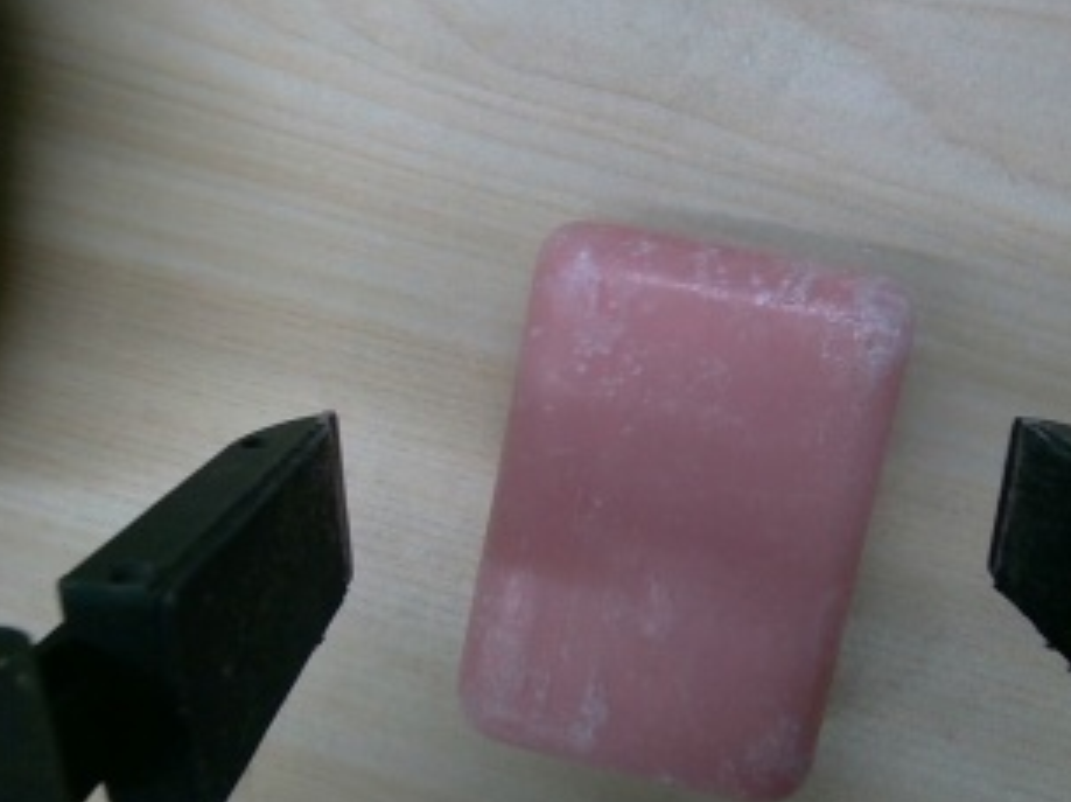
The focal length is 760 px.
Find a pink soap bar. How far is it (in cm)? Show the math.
Pixel: (712, 369)
Edges: (618, 767), (735, 251)
Apparent size = sqrt((735 - 618)**2 + (767 - 251)**2) = 529 px
True size ~ 7.4 cm
Distance = focal length * true size / apparent size = 760 * 7.4 / 529 = 10.6 cm
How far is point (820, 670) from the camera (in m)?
0.10
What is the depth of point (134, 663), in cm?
6.0
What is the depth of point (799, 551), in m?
0.10
